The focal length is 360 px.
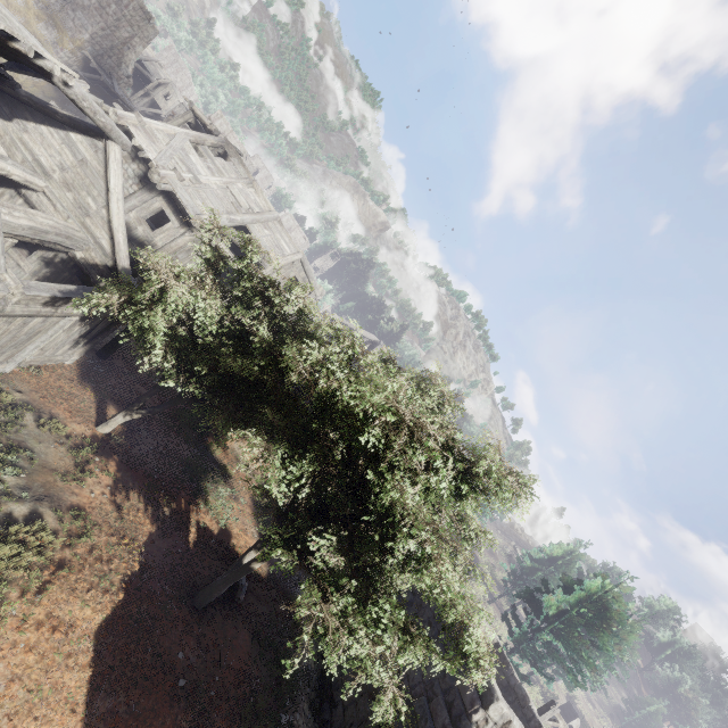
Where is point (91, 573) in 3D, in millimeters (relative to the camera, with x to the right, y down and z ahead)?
(-5640, 4344, 7535)

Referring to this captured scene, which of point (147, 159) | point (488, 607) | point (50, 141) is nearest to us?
point (50, 141)

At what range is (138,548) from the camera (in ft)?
29.6

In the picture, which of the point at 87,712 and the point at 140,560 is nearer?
the point at 87,712

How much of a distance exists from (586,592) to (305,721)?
1986 centimetres

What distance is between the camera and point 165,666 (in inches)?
296

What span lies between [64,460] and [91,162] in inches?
367

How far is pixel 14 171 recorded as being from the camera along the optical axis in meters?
10.4

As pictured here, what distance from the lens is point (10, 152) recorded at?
11305 mm

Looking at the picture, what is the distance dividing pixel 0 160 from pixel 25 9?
2385 centimetres

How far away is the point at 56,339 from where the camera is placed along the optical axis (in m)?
10.7

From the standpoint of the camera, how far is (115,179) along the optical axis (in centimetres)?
1174

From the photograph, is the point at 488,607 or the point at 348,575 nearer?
the point at 348,575

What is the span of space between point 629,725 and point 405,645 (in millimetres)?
67016

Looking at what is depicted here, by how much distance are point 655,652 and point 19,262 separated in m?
113

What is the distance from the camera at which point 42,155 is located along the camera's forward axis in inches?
454

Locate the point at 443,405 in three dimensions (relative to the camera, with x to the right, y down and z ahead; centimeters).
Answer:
(219, 115, 1010)

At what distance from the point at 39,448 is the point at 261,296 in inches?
263

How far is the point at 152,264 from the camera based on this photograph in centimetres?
798

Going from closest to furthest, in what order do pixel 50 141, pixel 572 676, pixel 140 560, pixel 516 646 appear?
pixel 140 560 → pixel 50 141 → pixel 572 676 → pixel 516 646

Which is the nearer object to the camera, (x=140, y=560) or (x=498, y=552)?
(x=140, y=560)

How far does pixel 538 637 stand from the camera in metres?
22.3

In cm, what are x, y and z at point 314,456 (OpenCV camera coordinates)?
(-111, 208, 815)
